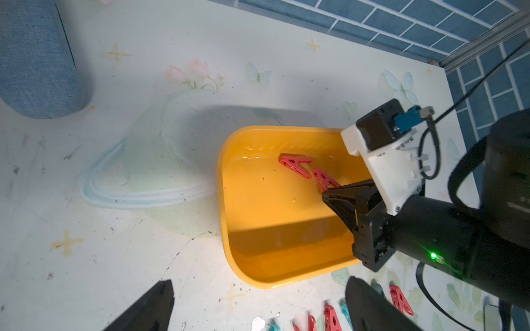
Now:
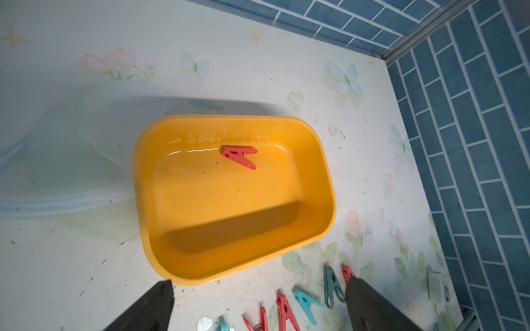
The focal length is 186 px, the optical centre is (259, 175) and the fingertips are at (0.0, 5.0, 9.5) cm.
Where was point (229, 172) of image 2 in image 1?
[286, 179]
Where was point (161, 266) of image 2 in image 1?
[235, 262]
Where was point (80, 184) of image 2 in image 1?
[162, 182]
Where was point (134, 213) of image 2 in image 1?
[204, 212]
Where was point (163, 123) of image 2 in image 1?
[239, 132]
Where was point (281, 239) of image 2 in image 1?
[334, 252]
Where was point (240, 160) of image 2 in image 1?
[296, 168]
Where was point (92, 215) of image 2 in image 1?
[170, 211]
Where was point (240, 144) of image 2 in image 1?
[296, 153]
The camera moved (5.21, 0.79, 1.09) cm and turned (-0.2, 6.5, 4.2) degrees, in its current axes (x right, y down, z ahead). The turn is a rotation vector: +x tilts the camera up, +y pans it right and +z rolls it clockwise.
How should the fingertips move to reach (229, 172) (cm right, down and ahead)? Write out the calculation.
In image 1: (286, 179)
Lens distortion: small
Without the rotation = (286, 179) rotated by (0.2, -6.5, -4.2) degrees = (265, 177)
Shift in x = 265 - 229 = 36 px
Pixels from centre = 265 - 259 = 6 px
Depth = (focal length · move right - pixels from centre · move ahead) / shift = (186 · 5.21 - 6 · 1.09) / 36 = (969.06 - 6.54) / 36 = 962.52 / 36 = 26.7 cm
Right of the camera = (x - centre x) · depth / focal length = (229 - 259) · 26.7 / 186 = -4.3 cm
Down from the camera = (y - centre y) · depth / focal length = (172 - 175) · 26.7 / 186 = -0.4 cm
From the fingertips = (right, down, depth) - fingertips = (-4.3, -0.4, 26.7) - (0.0, 5.0, 9.5) = (-4.3, -5.4, 17.2) cm
Between the fingers? no
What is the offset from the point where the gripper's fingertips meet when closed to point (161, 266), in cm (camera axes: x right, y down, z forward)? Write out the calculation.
In image 1: (235, 262)
Lens distortion: small
Without the rotation = (235, 262) rotated by (0.2, -6.5, -4.2) degrees = (220, 265)
Shift in x = 220 - 161 = 59 px
Pixels from centre = 220 - 259 = -39 px
Depth = (focal length · move right - pixels from centre · move ahead) / shift = (186 · 5.21 - (-39) · 1.09) / 59 = (969.06 - (-42.51)) / 59 = 1011.57 / 59 = 17.1 cm
Right of the camera ≈ -9.0 cm
Down from the camera ≈ 7.8 cm
From the fingertips = (right, down, depth) - fingertips = (-9.0, 7.8, 17.1) - (0.0, 5.0, 9.5) = (-9.0, 2.8, 7.6) cm
Between the fingers? no
